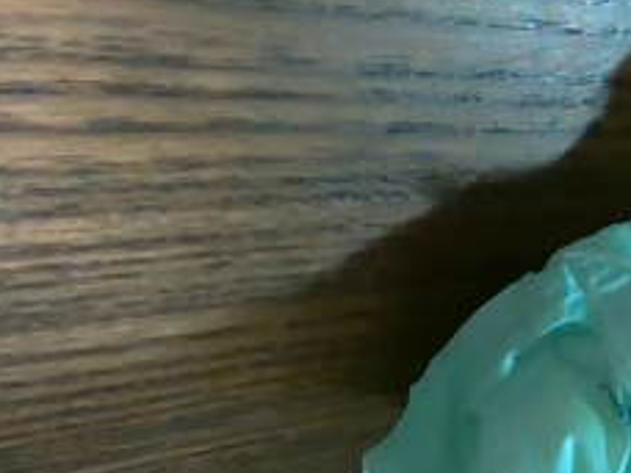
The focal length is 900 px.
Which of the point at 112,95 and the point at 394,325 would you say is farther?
the point at 394,325

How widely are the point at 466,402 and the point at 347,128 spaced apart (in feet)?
0.094

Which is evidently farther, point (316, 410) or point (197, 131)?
point (316, 410)

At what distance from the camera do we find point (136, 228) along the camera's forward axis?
0.277 feet

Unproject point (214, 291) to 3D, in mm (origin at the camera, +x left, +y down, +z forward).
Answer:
(9, 5, 90)

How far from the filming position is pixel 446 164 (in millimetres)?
93

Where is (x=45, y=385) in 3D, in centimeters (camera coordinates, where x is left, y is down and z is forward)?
(2.4, 1.4, 8.8)

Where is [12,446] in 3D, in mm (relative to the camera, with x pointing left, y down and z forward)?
(27, 19, 90)

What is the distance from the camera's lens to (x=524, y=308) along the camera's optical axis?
88mm

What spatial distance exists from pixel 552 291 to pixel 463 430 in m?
0.016

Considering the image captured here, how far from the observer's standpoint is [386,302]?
0.099m

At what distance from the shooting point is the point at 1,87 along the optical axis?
75 millimetres

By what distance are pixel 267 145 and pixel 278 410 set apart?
0.031 m

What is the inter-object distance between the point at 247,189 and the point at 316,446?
0.112 feet

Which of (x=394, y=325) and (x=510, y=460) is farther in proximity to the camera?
(x=394, y=325)

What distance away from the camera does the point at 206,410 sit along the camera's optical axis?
9.6cm

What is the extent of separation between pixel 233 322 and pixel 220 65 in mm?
26

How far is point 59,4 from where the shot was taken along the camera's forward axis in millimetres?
74

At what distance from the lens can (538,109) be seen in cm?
9.4

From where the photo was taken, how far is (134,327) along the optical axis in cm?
8.9

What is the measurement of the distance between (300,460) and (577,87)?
52 mm
